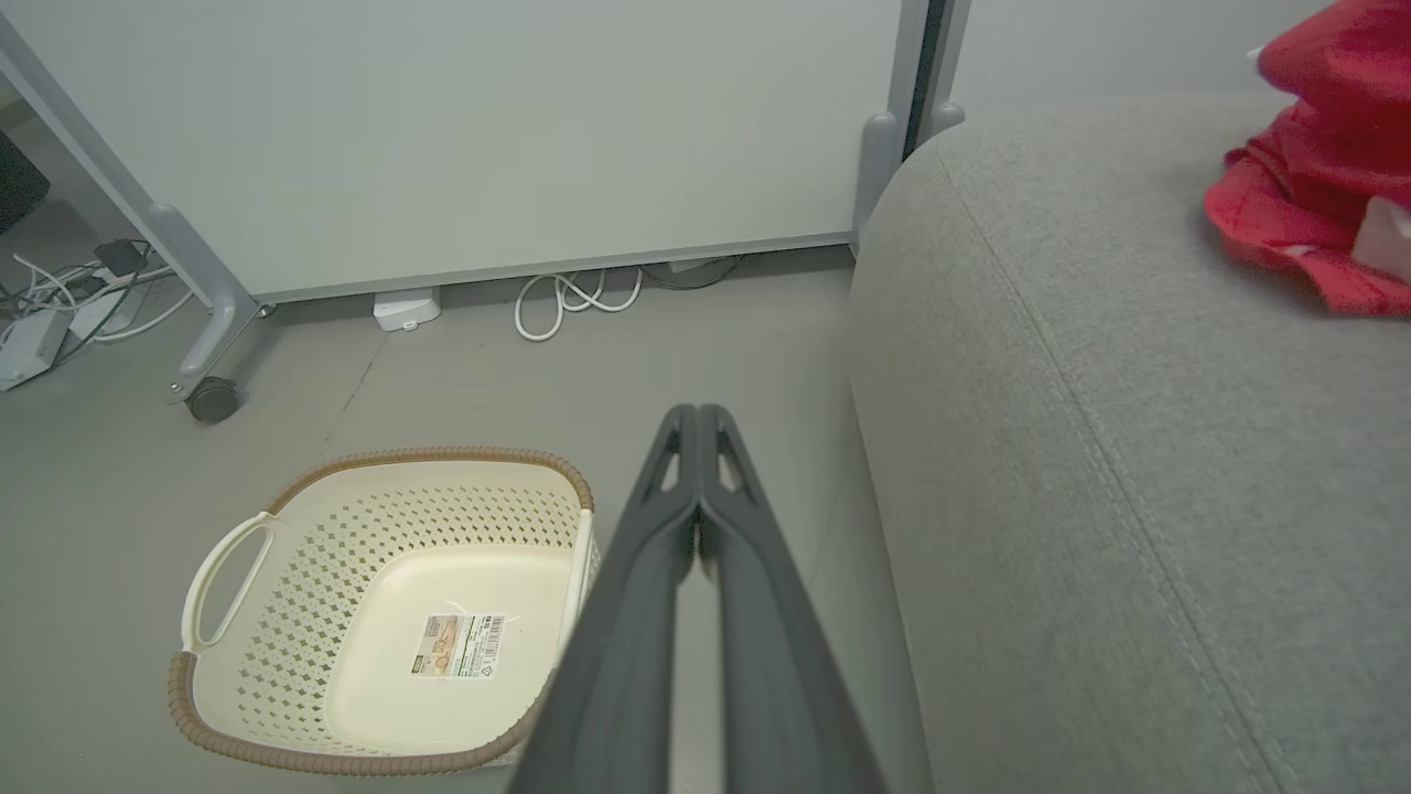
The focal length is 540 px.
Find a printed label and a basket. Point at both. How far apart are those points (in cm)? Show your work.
Printed label: at (458, 654), depth ~ 49.2 cm
Basket: at (369, 671), depth ~ 49.0 cm
Offset in the image plane ~ 8.4 cm
Depth offset = 49.2 - 49.0 = 0.2 cm
Total distance = sqrt(offset in the image plane**2 + depth offset**2) = sqrt(8.4**2 + 0.2**2) = 8.4 cm
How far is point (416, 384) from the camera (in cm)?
75.1
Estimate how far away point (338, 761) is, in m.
0.316
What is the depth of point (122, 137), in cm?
61.8
